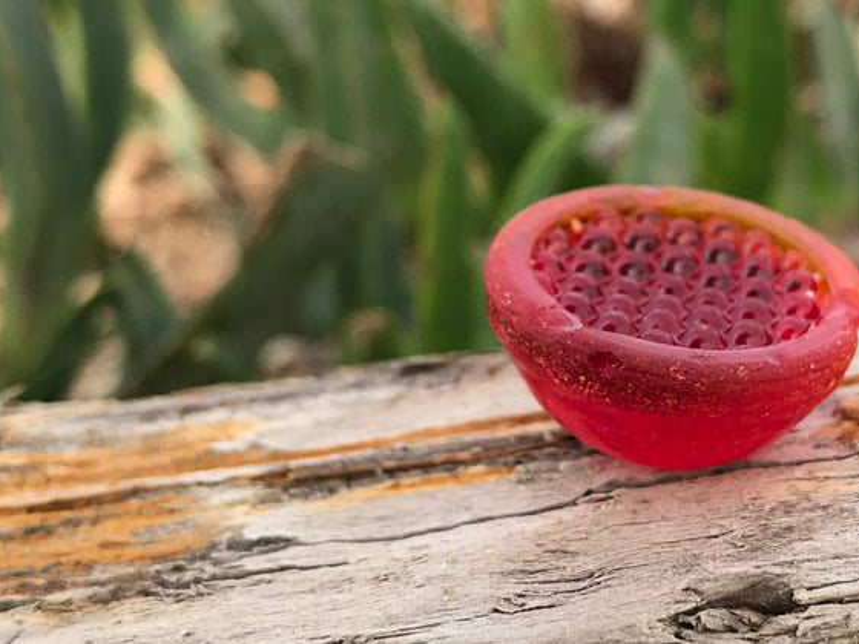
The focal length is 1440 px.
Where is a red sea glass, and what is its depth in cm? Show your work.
Pixel: (672, 321)
Edges: (487, 289), (855, 345)
Apparent span = √((855 − 487)² + (345 − 289)²) = 372 px
Actual span ≈ 3.1 cm
Distance = focal length × actual span ÷ apparent span = 1440 × 3.1 ÷ 372 = 12.0 cm
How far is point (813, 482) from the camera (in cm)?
12.1
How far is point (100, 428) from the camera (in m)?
0.13
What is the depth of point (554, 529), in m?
0.12
